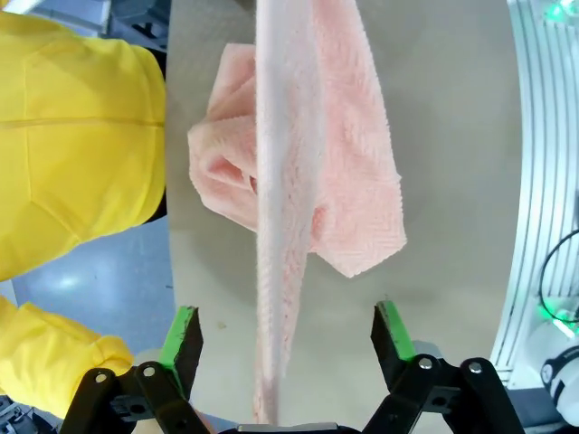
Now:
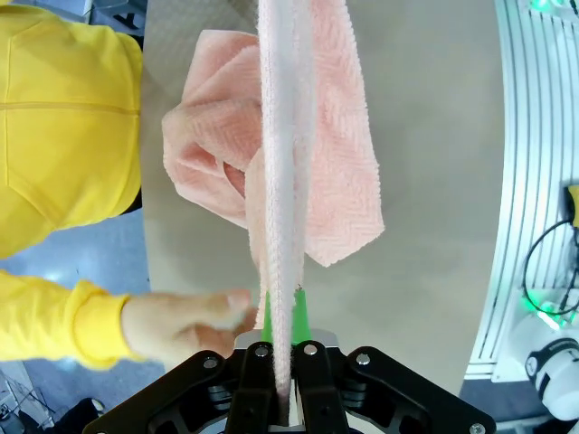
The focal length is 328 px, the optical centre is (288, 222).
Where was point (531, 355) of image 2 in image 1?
[546, 363]
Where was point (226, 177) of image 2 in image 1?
[252, 190]
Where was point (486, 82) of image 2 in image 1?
[504, 95]
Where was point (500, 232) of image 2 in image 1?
[518, 242]
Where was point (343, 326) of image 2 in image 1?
[365, 335]
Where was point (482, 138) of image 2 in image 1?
[500, 151]
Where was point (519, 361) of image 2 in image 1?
[535, 368]
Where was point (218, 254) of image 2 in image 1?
[243, 264]
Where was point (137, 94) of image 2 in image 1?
[161, 106]
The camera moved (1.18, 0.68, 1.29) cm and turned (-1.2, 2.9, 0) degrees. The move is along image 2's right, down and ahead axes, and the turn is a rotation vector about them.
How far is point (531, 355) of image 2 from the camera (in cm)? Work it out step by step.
Match in image 1: (546, 363)
Lens distortion: too large to triangulate
Estimated depth ≈ 48.6 cm
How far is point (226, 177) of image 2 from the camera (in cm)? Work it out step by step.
Match in image 1: (252, 190)
Lens distortion: small
With the camera's turn undone = (252, 190) rotated by (1.2, -2.9, 0) degrees = (235, 183)
Parallax in x = 235 - 226 = 9 px, too small to triangulate
Estimated depth ≈ 45.7 cm
